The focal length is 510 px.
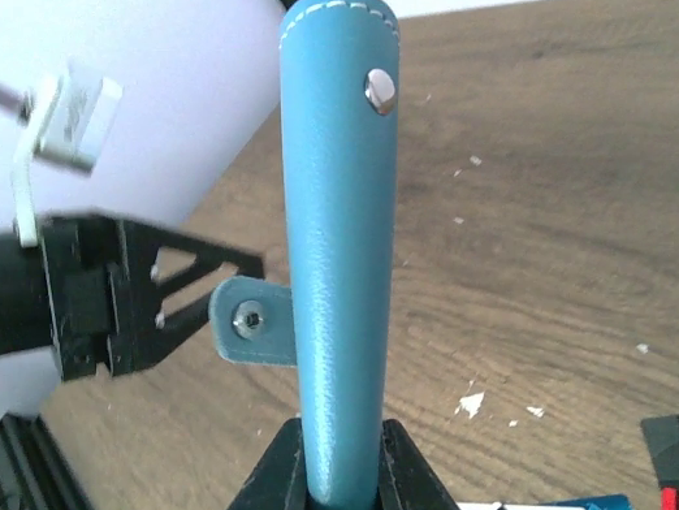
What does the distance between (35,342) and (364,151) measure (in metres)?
0.211

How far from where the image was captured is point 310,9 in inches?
2.99

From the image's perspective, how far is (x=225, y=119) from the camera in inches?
30.81

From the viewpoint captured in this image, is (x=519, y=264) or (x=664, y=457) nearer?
(x=664, y=457)

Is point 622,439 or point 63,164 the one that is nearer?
point 63,164

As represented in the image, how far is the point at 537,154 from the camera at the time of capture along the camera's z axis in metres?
0.444

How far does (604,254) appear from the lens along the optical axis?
14.12 inches

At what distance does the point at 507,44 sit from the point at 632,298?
13.48 inches

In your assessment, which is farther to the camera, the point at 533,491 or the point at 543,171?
the point at 543,171

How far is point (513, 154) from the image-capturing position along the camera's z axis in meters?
0.459

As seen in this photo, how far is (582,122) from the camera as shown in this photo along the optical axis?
43.8 centimetres

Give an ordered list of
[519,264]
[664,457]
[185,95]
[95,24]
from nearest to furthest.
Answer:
[664,457] < [519,264] < [95,24] < [185,95]

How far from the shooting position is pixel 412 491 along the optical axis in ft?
0.213

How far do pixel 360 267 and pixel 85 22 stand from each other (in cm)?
70.0

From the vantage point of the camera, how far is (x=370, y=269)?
0.073m

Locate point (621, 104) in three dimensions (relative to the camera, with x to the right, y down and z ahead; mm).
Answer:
(236, -126, 428)

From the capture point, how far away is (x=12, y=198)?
24.13 inches

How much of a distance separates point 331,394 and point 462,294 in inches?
13.45

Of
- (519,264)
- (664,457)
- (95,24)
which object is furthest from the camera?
(95,24)

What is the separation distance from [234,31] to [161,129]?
18.7cm

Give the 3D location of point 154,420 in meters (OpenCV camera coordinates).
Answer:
(-0.187, 0.167, 0.503)

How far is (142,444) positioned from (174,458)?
0.054 metres

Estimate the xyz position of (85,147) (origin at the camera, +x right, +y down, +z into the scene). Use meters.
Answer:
(-0.111, -0.047, 0.220)
